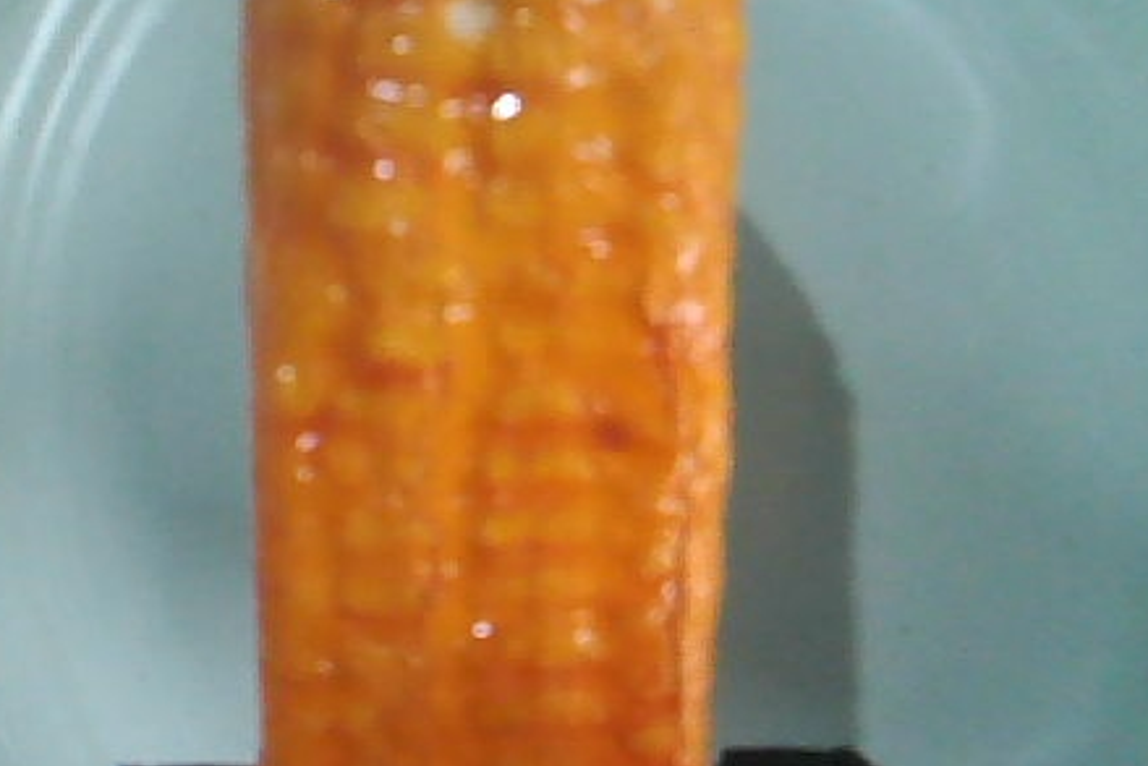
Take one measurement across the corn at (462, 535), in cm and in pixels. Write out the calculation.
Real size ≈ 3.3 cm
Edges: (260, 535), (720, 535)
Apparent size = 720 - 260 = 460 px
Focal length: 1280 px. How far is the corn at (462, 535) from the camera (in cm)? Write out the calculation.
Distance from the camera = focal length * real size / apparent size = 1280 * 3.3 / 460 = 9.2 cm
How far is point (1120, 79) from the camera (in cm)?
13.5
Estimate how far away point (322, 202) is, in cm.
8.6
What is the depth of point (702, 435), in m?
0.09
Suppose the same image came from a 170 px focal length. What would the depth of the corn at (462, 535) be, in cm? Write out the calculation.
Distance from the camera = focal length * real size / apparent size = 170 * 3.3 / 460 = 1.2 cm
